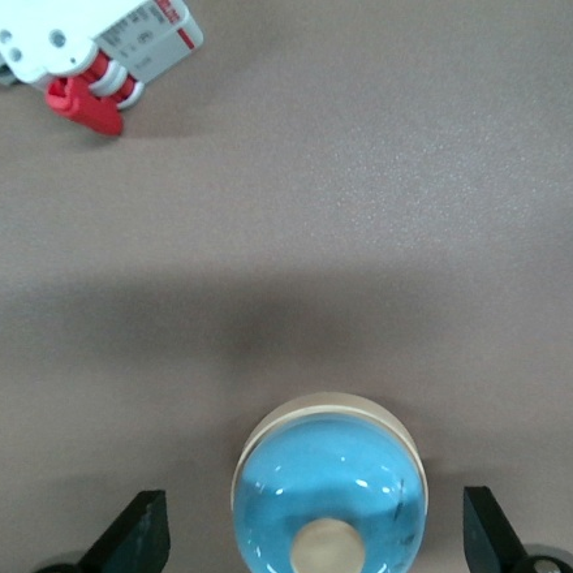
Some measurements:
For the white breaker at (91, 52), give the up-or-down offset from the gripper's boresight in the wrist image. In centimetres, please. Round it. Tell me briefly.
Answer: Shift 13 cm up to line up.
need the TCP aimed at the pale blue dome-shaped bell at (328, 485), camera frame up or down? Tell me briefly.
Answer: Nudge it up.
what is distance of the white breaker at (91, 52) to the camera
In centimetres, please. Round it. Tell me briefly.
Answer: Close to 12 cm.
Need depth of the pale blue dome-shaped bell at (328, 485) from the camera. In centimetres, please. Round it. Tell me briefly.
Answer: About 14 cm from the camera.
